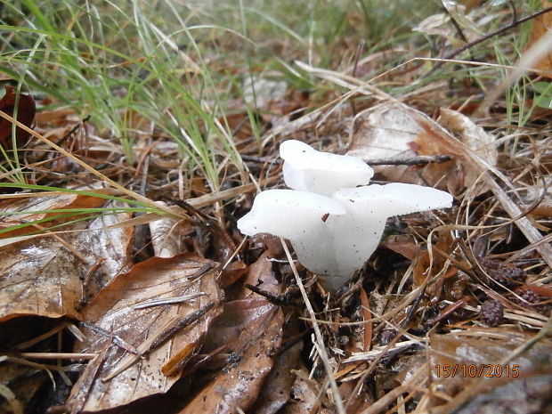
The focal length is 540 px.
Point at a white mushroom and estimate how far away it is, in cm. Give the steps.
Location: (334, 215)
Edge pixels: (238, 221), (451, 203)
Size in pixels = √((451 − 238)² + (221 − 203)²) = 214 px
Real size ≈ 6.1 cm
Depth = focal length × real size ÷ size in pixels = 540 × 6.1 ÷ 214 = 15.4 cm
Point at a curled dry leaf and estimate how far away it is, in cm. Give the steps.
Location: (417, 141)
Edge pixels: (354, 133), (495, 162)
Size in pixels = √((495 − 354)² + (162 − 133)²) = 144 px
Real size ≈ 5.8 cm
Depth = focal length × real size ÷ size in pixels = 540 × 5.8 ÷ 144 = 21.8 cm
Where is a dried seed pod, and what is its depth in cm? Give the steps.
Location: (503, 273)
Edge pixels: (479, 263), (523, 281)
Size in pixels = √((523 − 479)² + (281 − 263)²) = 48 px
Real size ≈ 1.4 cm
Depth = focal length × real size ÷ size in pixels = 540 × 1.4 ÷ 48 = 15.8 cm
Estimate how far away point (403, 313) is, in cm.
16.2
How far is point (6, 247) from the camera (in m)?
0.172
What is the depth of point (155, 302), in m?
0.168
